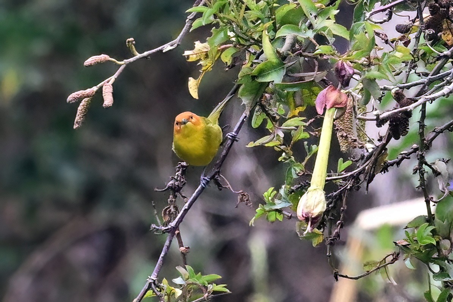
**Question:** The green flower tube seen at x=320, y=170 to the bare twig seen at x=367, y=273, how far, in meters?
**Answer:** About 0.207 m

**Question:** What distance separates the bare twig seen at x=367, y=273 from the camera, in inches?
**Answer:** About 34.0 in

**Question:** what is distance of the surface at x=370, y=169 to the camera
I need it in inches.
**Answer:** About 33.2 in

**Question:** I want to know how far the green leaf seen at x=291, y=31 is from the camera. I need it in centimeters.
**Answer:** About 77.6 cm

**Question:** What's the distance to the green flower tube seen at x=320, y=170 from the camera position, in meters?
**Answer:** About 0.709 m

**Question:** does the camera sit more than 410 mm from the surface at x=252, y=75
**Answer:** Yes

